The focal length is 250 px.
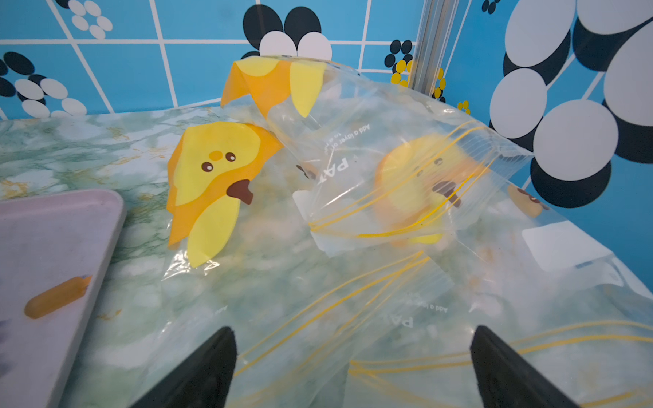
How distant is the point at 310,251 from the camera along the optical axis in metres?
0.21

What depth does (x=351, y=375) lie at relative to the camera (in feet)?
0.49

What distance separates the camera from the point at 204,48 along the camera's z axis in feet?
1.15

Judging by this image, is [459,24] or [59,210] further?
[459,24]

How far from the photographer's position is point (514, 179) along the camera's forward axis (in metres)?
0.31

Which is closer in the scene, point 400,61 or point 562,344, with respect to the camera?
point 562,344

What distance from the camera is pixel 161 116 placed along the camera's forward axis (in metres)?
0.35

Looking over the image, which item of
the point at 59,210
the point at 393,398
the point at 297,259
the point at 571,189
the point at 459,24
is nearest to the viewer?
the point at 393,398

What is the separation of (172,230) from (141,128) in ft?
0.72

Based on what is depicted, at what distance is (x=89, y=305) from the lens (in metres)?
0.17

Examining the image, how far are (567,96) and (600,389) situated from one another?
0.26m

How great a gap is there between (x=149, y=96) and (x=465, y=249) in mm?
439

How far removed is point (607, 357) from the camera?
0.15 meters

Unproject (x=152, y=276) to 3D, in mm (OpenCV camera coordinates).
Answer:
(-127, 50, 192)

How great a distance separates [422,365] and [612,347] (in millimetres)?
143

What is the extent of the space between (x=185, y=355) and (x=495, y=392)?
0.538ft

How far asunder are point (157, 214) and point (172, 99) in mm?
217

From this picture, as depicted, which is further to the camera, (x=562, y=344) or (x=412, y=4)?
(x=412, y=4)

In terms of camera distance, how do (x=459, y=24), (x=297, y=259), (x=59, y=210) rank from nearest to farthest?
(x=297, y=259)
(x=59, y=210)
(x=459, y=24)

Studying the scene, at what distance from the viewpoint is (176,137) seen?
31.4 cm

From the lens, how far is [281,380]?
0.15 m

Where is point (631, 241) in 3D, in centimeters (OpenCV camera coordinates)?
(28.7, 3.4, 20.5)

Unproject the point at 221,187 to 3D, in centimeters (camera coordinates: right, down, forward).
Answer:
(-7.7, -1.2, 19.0)
